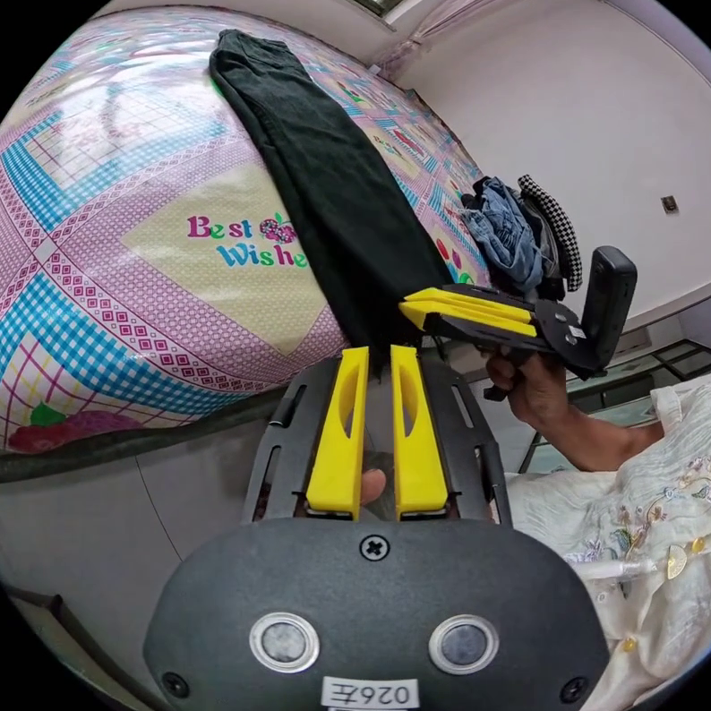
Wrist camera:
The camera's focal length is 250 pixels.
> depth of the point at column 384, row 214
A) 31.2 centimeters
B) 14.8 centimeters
A
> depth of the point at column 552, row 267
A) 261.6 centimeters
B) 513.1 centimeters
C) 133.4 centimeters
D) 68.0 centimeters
D
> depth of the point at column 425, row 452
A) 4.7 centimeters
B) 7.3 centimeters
B
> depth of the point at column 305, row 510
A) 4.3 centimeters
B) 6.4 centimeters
B
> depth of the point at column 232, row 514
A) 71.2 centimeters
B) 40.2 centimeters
A
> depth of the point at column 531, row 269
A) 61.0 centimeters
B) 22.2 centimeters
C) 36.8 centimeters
A
